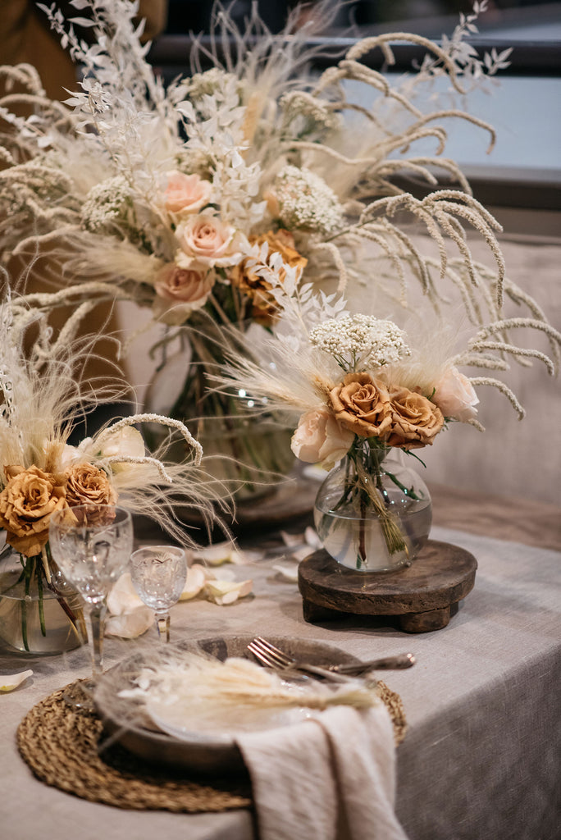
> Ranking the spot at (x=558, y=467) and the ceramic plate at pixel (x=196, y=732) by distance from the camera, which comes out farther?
The spot at (x=558, y=467) lies farther out.
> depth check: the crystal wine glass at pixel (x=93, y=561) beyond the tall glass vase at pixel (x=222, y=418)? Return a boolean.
False
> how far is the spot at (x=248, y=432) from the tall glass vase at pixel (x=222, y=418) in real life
~0.04 meters
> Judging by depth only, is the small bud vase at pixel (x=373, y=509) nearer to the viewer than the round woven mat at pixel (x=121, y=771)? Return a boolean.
False
